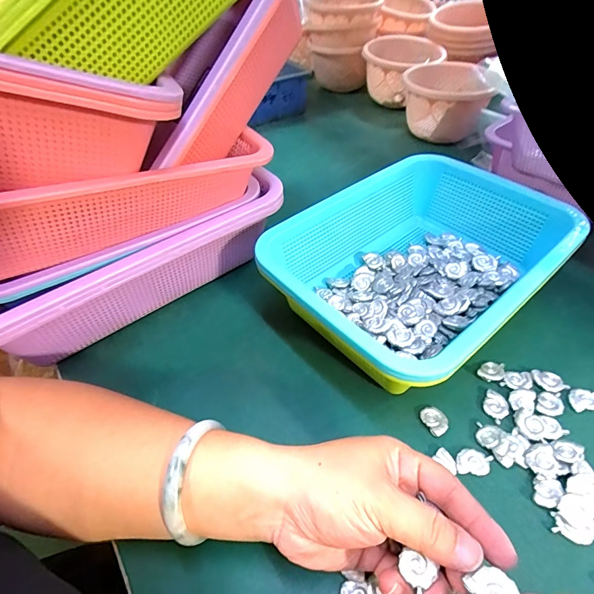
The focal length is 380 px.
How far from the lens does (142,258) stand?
0.31 m

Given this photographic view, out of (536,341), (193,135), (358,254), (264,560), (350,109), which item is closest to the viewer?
(264,560)

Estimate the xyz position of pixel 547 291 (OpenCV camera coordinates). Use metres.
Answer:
(0.257, -0.005, 0.387)

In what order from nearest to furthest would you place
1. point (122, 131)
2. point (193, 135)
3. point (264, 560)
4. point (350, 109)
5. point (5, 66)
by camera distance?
point (5, 66), point (264, 560), point (122, 131), point (193, 135), point (350, 109)

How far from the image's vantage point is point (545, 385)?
31.8 centimetres

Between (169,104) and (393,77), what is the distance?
601 mm

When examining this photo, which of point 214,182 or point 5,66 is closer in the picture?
point 5,66

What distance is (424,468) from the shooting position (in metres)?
0.21

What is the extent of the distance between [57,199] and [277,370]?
0.21m

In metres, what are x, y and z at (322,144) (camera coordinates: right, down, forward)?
(0.044, -0.266, 0.657)

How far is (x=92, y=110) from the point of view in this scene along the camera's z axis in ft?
0.71

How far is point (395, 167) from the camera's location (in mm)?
418

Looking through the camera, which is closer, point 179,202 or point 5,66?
point 5,66

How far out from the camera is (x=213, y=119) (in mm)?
318

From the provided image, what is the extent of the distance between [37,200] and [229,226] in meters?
0.15

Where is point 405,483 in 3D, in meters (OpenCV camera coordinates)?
(0.060, 0.104, 0.210)

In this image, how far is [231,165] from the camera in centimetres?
31.5

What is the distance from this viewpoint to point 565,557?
23.7 cm

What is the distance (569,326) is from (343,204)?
247 mm

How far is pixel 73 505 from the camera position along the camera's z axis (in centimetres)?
21.6

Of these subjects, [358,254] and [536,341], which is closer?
[536,341]

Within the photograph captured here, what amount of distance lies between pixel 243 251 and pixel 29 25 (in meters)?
0.24

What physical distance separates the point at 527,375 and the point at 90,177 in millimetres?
375
